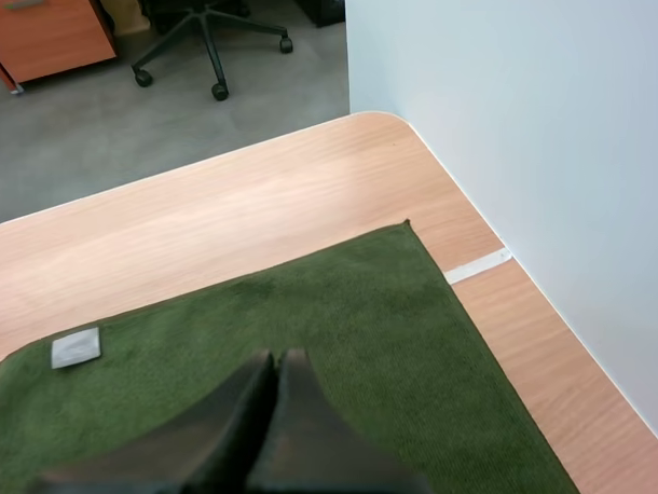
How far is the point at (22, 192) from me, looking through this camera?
Approx. 139.6 centimeters.
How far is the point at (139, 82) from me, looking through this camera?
Approx. 166.8 centimeters.
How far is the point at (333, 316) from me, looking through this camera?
Approx. 31.7 centimeters.
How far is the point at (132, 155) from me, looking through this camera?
Approx. 146.1 centimeters.
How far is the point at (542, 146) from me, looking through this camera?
Approx. 27.0 centimeters.
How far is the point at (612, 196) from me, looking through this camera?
Approx. 23.2 centimeters.
